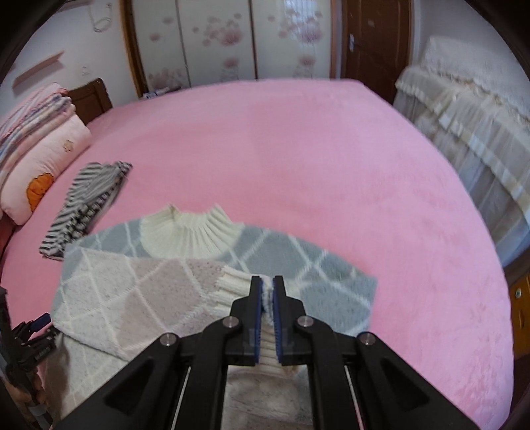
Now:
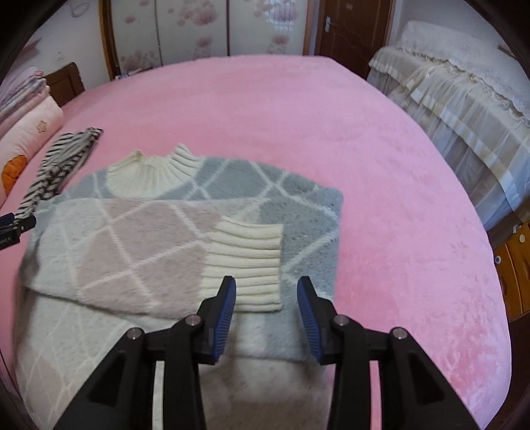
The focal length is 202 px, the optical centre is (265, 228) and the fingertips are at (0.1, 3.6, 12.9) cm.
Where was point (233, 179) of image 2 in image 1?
[272, 254]
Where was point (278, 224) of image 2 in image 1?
[317, 309]
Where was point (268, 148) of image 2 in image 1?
[306, 213]
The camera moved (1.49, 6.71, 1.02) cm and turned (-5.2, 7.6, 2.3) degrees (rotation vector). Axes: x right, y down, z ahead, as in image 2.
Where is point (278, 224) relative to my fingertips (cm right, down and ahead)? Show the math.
Match in image 1: (317, 309)
Lens distortion: too large to triangulate
Depth by eye: about 18.6 cm
Right of the camera = (x - centre x) * depth / focal length = (278 - 265) * 18.6 / 202 = 1.2 cm
Down from the camera = (y - centre y) * depth / focal length = (224 - 228) * 18.6 / 202 = -0.4 cm
Offset = (right, down, depth) - fingertips = (1.2, -0.4, 18.6) - (0.1, 3.6, 12.9) = (1.1, -4.0, 5.7) cm
Between the fingers? no
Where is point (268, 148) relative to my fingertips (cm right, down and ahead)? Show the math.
Match in image 1: (306, 213)
Lens distortion: too large to triangulate
Depth by eye: about 27.3 cm
Right of the camera: about 0.3 cm
Down from the camera: about -11.4 cm
Offset = (right, down, depth) - fingertips = (0.3, -11.4, 27.3) - (0.1, 3.6, 12.9) = (0.2, -15.0, 14.4) cm
Between the fingers? no
